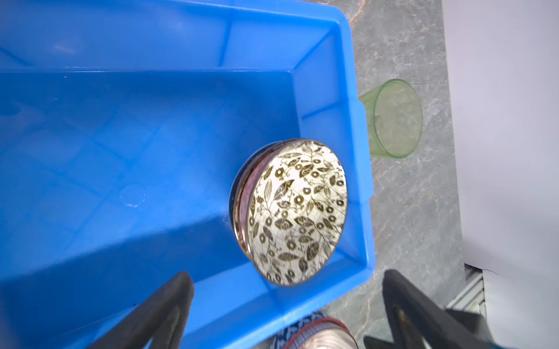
Suppose the image is mirrored across its vertical midline. Is the green cup then right or left of centre?
A. right
B. left
B.
After turning this image 90 degrees to the right, is the green cup in the bottom or top half?
A. top
B. bottom
B.
